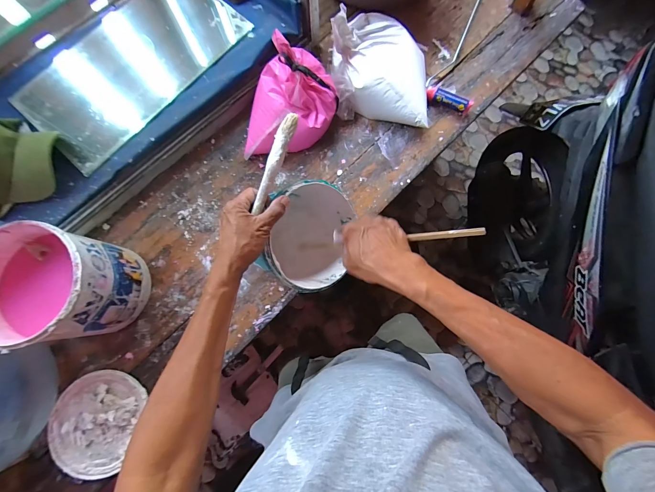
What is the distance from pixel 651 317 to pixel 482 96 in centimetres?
60.9

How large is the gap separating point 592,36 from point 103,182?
2.436 m

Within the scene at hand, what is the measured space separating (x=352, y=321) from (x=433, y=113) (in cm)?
90.2

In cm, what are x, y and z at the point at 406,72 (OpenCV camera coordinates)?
(17.1, -37.3, 63.3)

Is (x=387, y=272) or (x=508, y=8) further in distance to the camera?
(x=508, y=8)

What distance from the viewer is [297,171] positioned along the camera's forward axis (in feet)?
2.172

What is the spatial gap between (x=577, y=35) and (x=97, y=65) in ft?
7.553

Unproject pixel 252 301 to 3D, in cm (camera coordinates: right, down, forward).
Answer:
(-15.5, 11.5, 60.3)

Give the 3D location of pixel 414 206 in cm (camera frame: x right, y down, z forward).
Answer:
(42.2, -19.4, 142.5)

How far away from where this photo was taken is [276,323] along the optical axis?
1.319 m

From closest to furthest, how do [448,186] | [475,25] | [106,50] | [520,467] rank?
[520,467] < [475,25] < [106,50] < [448,186]

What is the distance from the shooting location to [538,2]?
738 mm

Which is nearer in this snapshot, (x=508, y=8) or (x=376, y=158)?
(x=376, y=158)

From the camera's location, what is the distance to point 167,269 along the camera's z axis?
622mm

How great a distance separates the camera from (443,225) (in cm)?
142.8

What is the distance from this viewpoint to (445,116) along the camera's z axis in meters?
0.681

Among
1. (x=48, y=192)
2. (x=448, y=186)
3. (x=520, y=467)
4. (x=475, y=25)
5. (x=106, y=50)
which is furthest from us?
(x=448, y=186)

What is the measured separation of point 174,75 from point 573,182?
1.260m

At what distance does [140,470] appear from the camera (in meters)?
0.258

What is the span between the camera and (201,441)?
294 millimetres

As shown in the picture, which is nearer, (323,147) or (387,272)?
(387,272)

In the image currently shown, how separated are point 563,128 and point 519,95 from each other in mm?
980

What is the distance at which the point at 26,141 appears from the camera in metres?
0.563
